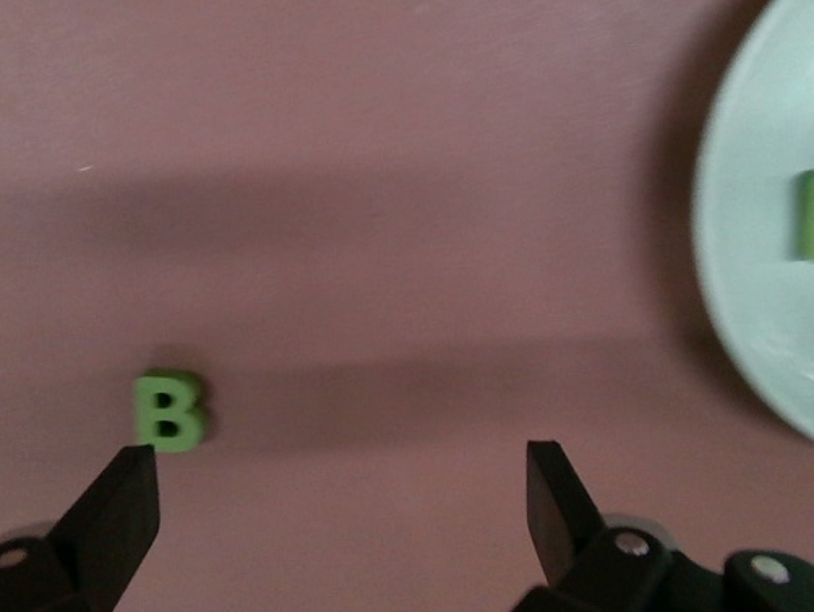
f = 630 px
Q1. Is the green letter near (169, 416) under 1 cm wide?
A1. No.

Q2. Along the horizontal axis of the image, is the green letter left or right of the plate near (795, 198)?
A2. Left.

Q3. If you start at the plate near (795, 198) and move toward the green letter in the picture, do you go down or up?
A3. Down.

